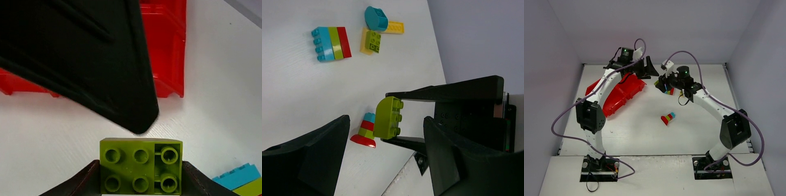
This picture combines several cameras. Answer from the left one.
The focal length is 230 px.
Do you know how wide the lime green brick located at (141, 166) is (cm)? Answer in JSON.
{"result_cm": 3.1}

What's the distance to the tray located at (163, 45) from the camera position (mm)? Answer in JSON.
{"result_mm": 403}

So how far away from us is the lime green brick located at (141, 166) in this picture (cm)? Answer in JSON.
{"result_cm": 13.0}

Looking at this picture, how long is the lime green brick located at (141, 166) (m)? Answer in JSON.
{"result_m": 0.045}

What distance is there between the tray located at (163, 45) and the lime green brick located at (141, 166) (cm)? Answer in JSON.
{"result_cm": 32.5}

